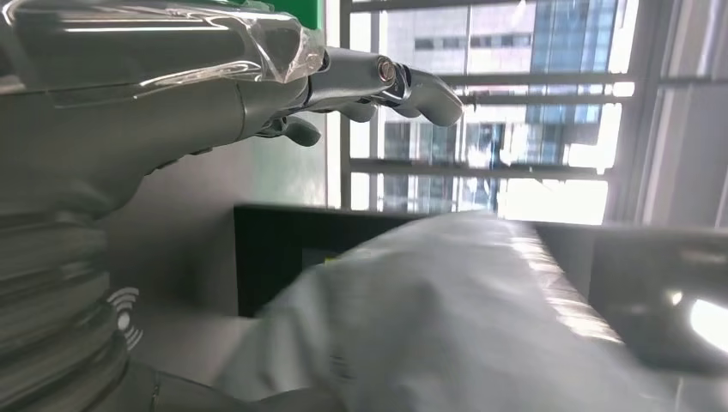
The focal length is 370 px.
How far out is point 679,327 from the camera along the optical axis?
295 millimetres

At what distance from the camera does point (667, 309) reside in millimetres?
297

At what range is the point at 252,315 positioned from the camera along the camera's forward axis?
0.414 metres
